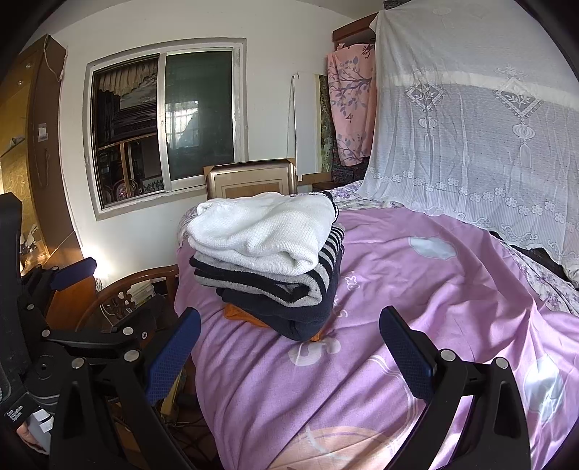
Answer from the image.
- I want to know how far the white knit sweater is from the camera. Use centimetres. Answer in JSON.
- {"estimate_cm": 24.2}
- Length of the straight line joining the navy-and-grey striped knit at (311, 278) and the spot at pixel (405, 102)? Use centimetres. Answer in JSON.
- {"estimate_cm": 99.7}
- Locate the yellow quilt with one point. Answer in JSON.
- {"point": null}
